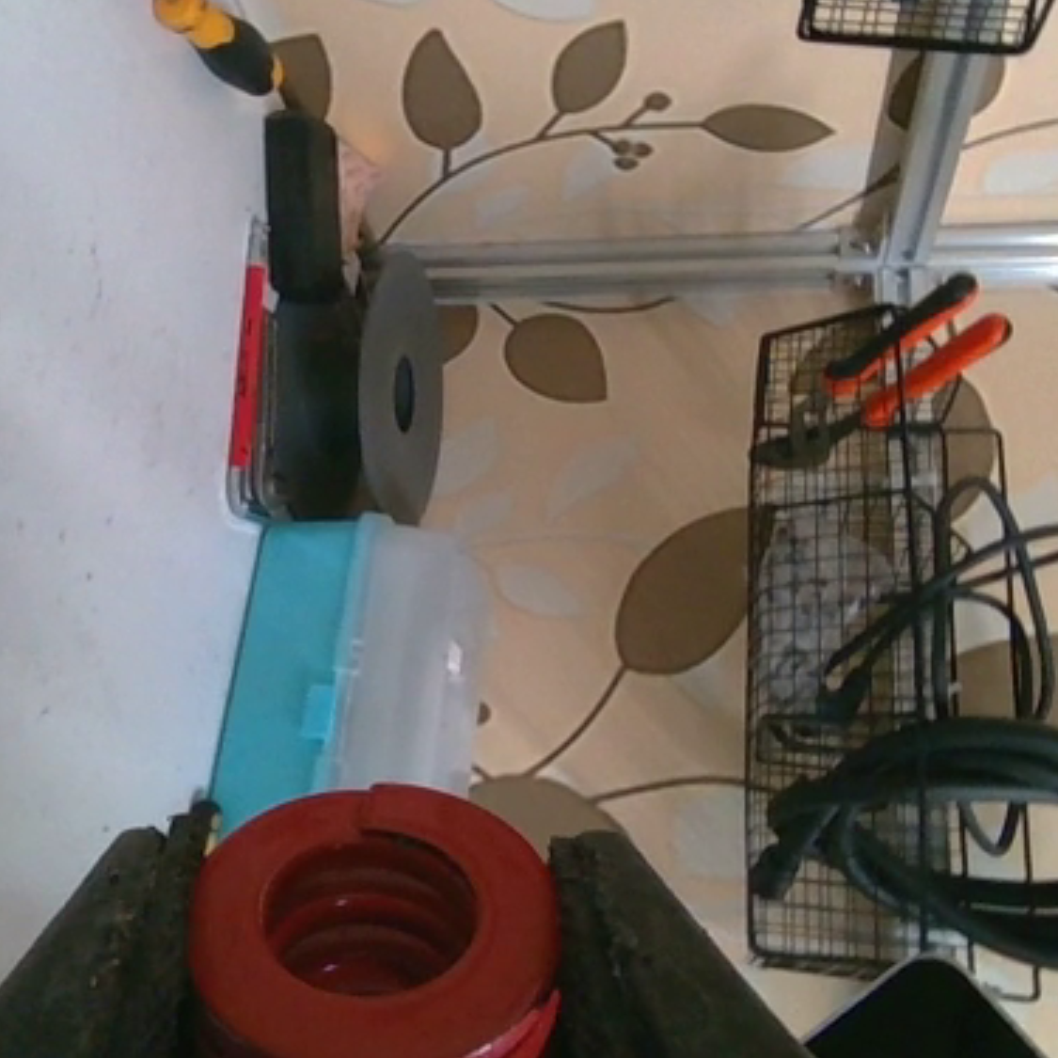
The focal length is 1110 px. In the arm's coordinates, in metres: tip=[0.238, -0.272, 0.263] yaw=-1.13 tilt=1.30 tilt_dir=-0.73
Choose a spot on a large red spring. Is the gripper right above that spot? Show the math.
Large red spring: pixel (373, 929)
Going straight down, the gripper lands at: (384, 893)
Gap right in the image ≈ -0.001 m
Gap up in the image ≈ -0.003 m
Image right, in the arm's axes = (cos(yaw), sin(yaw)) = (cos(-1.13), sin(-1.13)) = (0.427, -0.904)
Image up, in the arm's axes = (-sin(yaw), cos(yaw)) = (0.904, 0.427)
Move = gap right × image right + gap up × image up = -0.001 × (0.427, -0.904) + (-0.003) × (0.904, 0.427) = (-0.003, 0.000) m
Target = tip + move = (0.238, -0.272) + (-0.003, 0.000) = (0.235, -0.272) m
Length of the move = √((-0.003)² + 0.000²) = 0.003 m
Lined up (within 0.02 m)? 0.003 < 0.02, so yes
